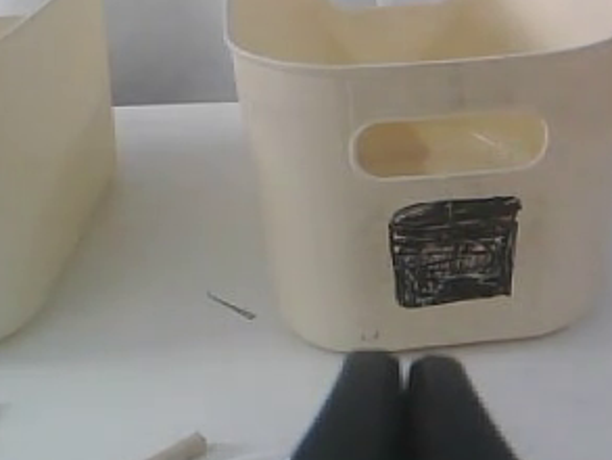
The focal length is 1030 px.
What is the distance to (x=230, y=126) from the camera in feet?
2.303

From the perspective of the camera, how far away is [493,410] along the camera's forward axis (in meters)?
0.422

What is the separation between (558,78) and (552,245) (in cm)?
7.9

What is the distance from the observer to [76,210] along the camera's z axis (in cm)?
57.0

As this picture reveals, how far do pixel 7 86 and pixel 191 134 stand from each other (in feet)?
0.783

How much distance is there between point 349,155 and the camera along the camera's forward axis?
0.392 metres

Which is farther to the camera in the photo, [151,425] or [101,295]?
[101,295]

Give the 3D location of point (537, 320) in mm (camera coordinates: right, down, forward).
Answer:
(102, 40, 449)

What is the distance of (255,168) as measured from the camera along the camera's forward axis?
1.418 feet

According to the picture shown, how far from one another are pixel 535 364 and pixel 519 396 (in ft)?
0.074

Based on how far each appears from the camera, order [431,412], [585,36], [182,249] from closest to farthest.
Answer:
[431,412], [585,36], [182,249]

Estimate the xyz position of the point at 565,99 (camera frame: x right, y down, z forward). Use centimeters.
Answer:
(9.8, -4.9, 38.1)

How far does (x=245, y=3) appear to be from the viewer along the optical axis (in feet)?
1.716

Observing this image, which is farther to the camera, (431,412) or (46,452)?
(46,452)

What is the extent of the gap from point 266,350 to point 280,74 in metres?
0.148

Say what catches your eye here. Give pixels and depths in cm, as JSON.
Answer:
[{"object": "square bin", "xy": [429, 105], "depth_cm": 37.6}]

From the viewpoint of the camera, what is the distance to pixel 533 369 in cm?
44.4

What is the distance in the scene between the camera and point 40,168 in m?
0.505
